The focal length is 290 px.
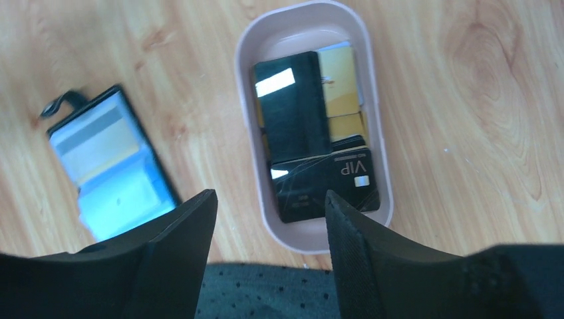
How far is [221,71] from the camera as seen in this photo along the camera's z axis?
269 mm

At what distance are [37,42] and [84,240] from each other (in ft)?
0.718

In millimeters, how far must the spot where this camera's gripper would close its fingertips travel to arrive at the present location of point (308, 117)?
110

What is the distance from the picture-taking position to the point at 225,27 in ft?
0.867

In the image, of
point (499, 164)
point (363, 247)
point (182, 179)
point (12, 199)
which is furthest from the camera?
point (12, 199)

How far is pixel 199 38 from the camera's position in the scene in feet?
0.885

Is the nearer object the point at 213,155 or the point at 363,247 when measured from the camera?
the point at 363,247

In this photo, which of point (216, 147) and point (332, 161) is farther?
point (216, 147)

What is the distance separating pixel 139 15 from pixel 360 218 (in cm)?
29.1

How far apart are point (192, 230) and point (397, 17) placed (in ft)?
0.770

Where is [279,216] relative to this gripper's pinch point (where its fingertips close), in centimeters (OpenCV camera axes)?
(0.6, 3.3, 10.6)

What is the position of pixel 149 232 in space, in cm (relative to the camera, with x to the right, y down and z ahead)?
(-4.0, 2.3, 8.8)

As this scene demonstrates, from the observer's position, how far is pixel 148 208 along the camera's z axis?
0.911 ft

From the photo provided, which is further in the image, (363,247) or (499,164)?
(499,164)

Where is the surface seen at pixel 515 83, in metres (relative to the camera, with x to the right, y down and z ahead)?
(0.188, -0.060, 0.226)

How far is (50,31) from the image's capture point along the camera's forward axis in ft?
0.977

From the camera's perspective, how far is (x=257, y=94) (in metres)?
0.245

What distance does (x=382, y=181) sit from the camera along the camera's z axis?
23.6cm

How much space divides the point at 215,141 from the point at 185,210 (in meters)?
0.172

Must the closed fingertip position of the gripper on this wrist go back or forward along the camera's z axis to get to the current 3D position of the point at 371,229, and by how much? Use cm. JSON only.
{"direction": "back", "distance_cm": 5.9}

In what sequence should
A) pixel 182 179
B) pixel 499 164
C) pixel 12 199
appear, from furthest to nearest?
1. pixel 12 199
2. pixel 182 179
3. pixel 499 164

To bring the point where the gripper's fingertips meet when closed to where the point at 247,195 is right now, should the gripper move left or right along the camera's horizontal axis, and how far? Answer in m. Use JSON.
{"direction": "left", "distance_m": 0.025}

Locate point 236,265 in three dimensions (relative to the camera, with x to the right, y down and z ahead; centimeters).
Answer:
(-4.2, 10.6, 28.1)

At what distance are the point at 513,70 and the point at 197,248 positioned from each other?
0.879ft

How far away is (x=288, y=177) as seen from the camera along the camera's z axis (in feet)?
0.816

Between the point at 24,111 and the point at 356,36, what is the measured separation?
35.8 cm

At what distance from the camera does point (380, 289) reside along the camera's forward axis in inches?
2.46
